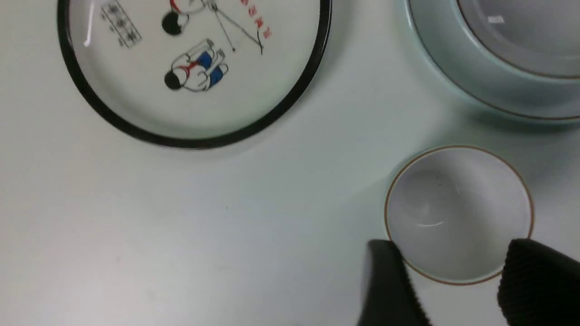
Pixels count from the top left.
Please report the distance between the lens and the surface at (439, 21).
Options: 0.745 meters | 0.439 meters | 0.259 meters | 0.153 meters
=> 0.259 meters
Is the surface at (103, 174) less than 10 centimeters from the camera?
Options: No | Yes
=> No
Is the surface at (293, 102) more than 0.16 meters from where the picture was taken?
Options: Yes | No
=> Yes
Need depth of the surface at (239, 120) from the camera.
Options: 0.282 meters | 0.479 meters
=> 0.282 meters
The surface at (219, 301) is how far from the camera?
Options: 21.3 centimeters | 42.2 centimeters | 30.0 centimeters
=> 30.0 centimeters
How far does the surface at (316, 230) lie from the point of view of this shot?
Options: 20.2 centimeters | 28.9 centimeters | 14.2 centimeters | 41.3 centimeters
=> 28.9 centimeters
